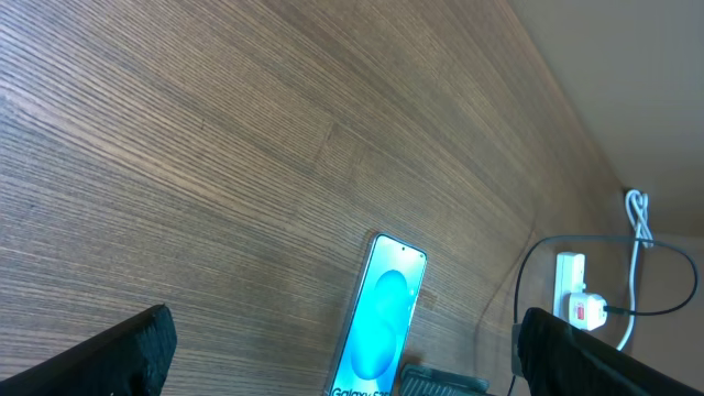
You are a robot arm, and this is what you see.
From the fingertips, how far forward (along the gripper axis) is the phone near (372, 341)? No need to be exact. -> 6 inches
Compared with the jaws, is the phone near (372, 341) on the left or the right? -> right
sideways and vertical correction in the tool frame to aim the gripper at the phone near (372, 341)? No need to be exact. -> right by 1 inch, then down by 7 inches
